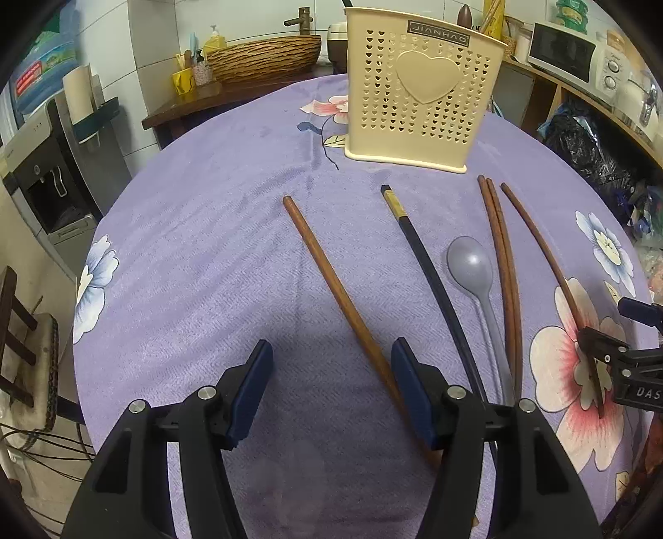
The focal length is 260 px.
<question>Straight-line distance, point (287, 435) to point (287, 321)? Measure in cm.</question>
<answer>~5.9 cm</answer>
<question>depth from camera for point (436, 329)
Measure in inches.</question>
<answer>~5.2 in</answer>
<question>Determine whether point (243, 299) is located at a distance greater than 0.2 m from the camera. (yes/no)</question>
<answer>no</answer>
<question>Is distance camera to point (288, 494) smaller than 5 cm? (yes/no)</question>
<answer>no</answer>
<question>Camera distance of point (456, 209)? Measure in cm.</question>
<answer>~19.1 cm</answer>
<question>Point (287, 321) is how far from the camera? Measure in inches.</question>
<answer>~5.3 in</answer>
